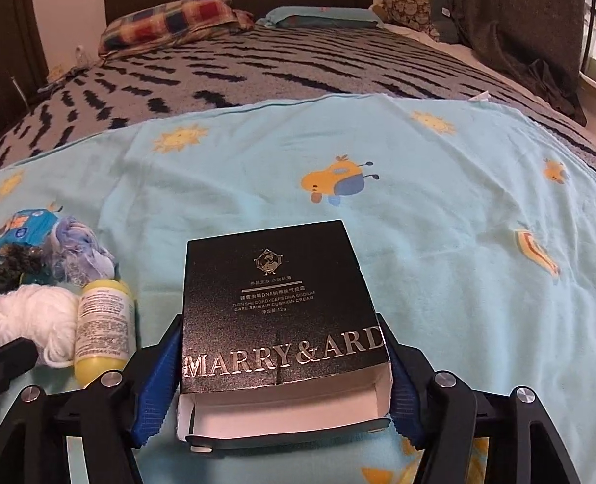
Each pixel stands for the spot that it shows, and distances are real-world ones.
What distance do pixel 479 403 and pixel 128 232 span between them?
0.706 ft

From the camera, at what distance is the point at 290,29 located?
3.439ft

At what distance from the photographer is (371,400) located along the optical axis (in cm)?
8.3

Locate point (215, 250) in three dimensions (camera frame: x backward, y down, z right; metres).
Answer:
(-0.127, 0.004, -0.036)

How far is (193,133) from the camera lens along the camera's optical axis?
11.72 inches

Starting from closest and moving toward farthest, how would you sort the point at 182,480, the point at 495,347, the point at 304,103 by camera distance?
the point at 182,480
the point at 495,347
the point at 304,103

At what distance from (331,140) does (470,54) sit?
3.538 ft

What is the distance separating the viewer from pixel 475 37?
2.573 feet

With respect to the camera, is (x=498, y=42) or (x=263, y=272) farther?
(x=498, y=42)

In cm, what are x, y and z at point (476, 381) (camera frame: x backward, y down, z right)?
(-10.3, 5.8, 7.7)

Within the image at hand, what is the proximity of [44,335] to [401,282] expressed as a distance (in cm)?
17.7

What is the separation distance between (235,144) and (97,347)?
0.718 ft

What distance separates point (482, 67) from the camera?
29.71 inches

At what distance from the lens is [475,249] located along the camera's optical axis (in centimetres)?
16.5

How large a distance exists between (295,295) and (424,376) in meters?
0.053

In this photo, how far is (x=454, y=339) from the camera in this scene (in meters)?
0.120

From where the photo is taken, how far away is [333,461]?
88mm

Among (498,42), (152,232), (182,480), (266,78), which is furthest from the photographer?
(498,42)

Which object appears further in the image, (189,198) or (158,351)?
(189,198)

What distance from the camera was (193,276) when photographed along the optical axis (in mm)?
119

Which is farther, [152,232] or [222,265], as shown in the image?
[152,232]

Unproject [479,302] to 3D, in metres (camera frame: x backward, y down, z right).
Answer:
(-0.134, 0.030, 0.094)
